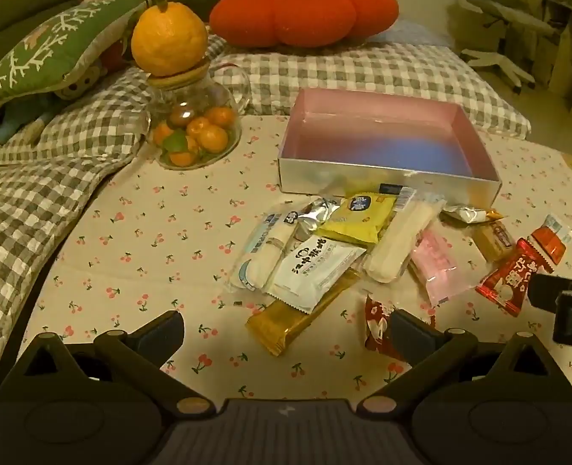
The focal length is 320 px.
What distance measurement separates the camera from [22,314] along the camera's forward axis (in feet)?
0.835

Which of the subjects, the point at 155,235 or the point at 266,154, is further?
the point at 266,154

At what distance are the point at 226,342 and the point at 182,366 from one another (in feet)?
0.141

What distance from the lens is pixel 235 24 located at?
440mm

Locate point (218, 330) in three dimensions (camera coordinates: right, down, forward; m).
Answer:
(-0.057, 0.083, 0.254)

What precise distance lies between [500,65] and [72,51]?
82.62 inches

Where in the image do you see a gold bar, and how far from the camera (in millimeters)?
[295, 318], 246 millimeters

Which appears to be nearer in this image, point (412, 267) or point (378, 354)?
point (378, 354)

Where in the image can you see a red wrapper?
[510, 279]

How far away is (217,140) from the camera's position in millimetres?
402

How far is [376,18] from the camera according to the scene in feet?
1.431

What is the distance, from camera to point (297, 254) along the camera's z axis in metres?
0.279

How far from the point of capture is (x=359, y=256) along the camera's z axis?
273 millimetres

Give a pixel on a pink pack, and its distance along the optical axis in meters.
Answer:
(437, 265), 0.246 meters

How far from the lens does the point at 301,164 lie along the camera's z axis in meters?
0.324

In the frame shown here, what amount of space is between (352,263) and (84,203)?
31.7 centimetres

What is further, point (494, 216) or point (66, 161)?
point (66, 161)

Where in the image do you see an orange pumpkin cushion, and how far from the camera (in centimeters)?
(306,11), 40.6 centimeters

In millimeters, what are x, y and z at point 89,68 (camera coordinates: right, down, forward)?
(-387, -326, 474)

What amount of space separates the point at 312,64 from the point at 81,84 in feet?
1.467

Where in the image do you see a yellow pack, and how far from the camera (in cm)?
(358, 219), 28.0 cm

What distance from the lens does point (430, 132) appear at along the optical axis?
43.2 centimetres

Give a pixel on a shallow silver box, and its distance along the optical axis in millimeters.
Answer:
(386, 181), 318 millimeters
